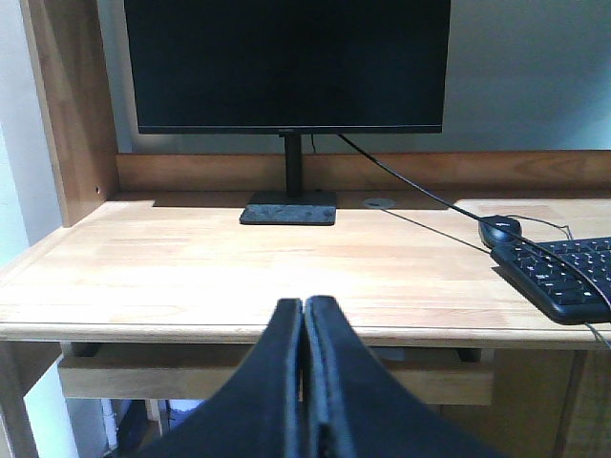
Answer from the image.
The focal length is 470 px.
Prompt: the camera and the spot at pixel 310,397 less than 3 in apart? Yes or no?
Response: No

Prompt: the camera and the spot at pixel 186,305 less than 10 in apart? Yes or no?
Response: No

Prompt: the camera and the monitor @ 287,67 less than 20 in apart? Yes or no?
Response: No

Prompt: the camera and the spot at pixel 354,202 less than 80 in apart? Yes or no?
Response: Yes

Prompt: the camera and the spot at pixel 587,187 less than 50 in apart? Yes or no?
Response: Yes

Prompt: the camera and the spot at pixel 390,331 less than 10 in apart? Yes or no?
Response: No

